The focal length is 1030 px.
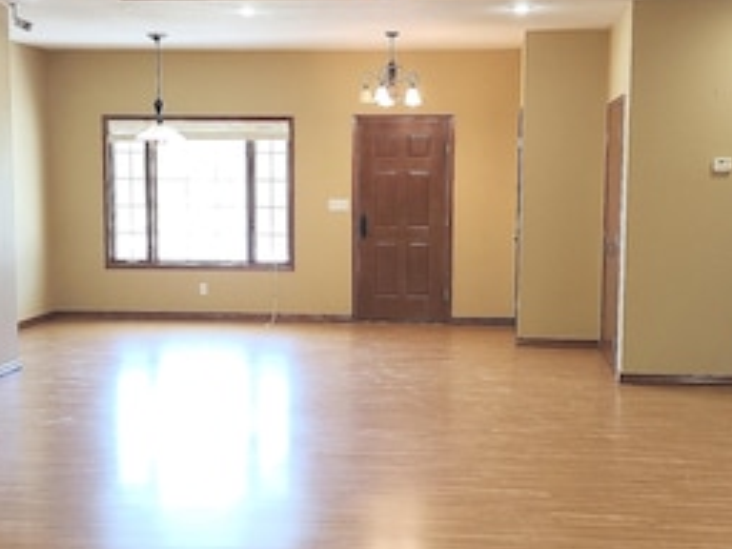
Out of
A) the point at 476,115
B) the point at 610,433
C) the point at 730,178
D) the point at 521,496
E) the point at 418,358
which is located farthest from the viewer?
the point at 476,115

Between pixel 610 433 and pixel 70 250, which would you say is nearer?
pixel 610 433

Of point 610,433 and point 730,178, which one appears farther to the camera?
point 730,178

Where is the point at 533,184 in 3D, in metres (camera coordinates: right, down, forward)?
(1.43, -0.76, 8.76)

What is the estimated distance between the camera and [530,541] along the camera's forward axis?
13.4ft

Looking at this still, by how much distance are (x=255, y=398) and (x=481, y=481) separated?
7.62 feet

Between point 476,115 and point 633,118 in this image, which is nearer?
point 633,118

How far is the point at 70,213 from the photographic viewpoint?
10.6 meters

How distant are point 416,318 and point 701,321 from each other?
369 cm

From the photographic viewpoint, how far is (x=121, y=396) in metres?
6.95

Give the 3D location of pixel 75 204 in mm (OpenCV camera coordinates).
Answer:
(-2955, -709, 10634)

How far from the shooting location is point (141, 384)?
7.33 metres

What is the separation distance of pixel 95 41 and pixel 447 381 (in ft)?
16.2

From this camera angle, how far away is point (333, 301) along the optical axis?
10540 mm

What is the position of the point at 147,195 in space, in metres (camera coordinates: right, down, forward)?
(-2.24, -0.80, 10.69)

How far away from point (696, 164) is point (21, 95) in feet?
20.7

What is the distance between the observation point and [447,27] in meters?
8.53

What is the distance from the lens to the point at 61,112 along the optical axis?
10577 mm

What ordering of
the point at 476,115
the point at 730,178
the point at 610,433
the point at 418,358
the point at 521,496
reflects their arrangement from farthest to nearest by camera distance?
1. the point at 476,115
2. the point at 418,358
3. the point at 730,178
4. the point at 610,433
5. the point at 521,496

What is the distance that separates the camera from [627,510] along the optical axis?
14.7ft

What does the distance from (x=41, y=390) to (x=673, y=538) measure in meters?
4.61

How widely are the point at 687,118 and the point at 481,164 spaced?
326 cm

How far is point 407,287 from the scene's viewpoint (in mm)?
10375
